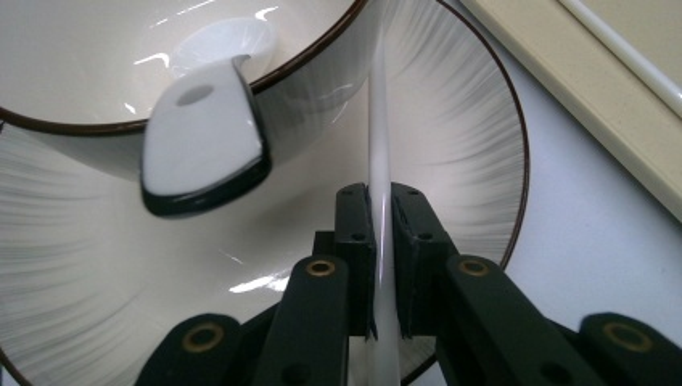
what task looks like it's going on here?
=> it looks like tableware is being arranged or a place setting is being laid out or cleared.
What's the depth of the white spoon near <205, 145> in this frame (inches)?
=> 1.8
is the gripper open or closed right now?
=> closed on a thin white stick
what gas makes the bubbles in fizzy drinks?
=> carbon dioxide
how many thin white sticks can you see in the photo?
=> there are two thin white sticks.
